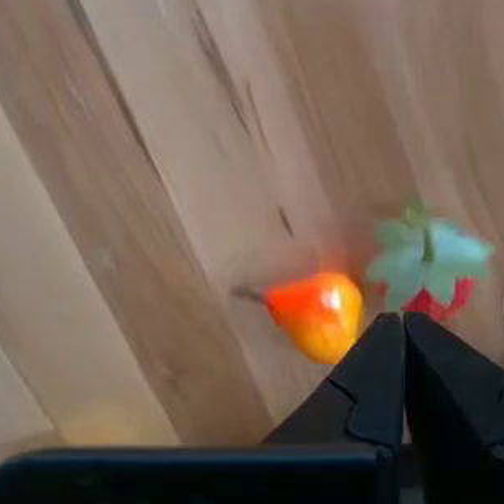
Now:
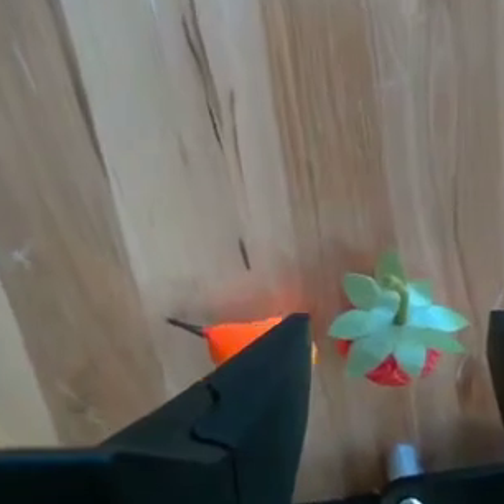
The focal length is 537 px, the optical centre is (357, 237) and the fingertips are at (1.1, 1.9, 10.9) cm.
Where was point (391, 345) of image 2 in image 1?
[422, 279]
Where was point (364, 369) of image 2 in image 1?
[400, 305]
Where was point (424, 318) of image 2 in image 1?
[451, 252]
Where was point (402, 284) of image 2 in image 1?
[426, 224]
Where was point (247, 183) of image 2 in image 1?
[277, 159]
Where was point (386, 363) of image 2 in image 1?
[419, 296]
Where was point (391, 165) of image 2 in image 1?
[399, 119]
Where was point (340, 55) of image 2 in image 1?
[333, 29]
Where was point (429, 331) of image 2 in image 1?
[457, 263]
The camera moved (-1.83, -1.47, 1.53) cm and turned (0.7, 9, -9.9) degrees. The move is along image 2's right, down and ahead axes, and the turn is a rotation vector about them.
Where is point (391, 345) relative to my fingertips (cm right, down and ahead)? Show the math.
Match in image 1: (422, 279)
Lens distortion: small
Without the rotation = (422, 279) rotated by (-0.7, -9, 9.9) degrees = (329, 289)
Shift in x = 329 − 391 = -62 px
Pixels from centre = 329 − 357 = -28 px
Depth = (focal length × move right − pixels from centre × move ahead) / shift = (537 × (-1.83) − (-28) × 1.53) / (-62) = (-982.71 − (-42.84)) / (-62) = -939.87 / (-62) = 15.2 cm
Right of the camera = (x − centre x) × depth / focal length = (391 − 357) × 15.2 / 537 = 1.0 cm
Down from the camera = (y − centre y) × depth / focal length = (345 − 237) × 15.2 / 537 = 3.1 cm
Offset = (right, down, depth) − fingertips = (1.0, 3.1, 15.2) − (1.1, 1.9, 10.9) = (-0.1, 1.2, 4.3) cm
Between the fingers? no
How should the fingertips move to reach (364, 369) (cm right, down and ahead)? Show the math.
Match in image 1: (400, 305)
Lens distortion: small
Without the rotation = (400, 305) rotated by (-0.7, -9, 9.9) degrees = (303, 311)
Shift in x = 303 − 364 = -61 px
Pixels from centre = 303 − 357 = -54 px
Depth = (focal length × move right − pixels from centre × move ahead) / shift = (537 × (-1.83) − (-54) × 1.53) / (-61) = (-982.71 − (-82.62)) / (-61) = -900.09 / (-61) = 14.8 cm
Right of the camera = (x − centre x) × depth / focal length = (364 − 357) × 14.8 / 537 = 0.2 cm
Down from the camera = (y − centre y) × depth / focal length = (369 − 237) × 14.8 / 537 = 3.6 cm
Offset = (right, down, depth) − fingertips = (0.2, 3.6, 14.8) − (1.1, 1.9, 10.9) = (-0.9, 1.7, 3.9) cm
Between the fingers? no
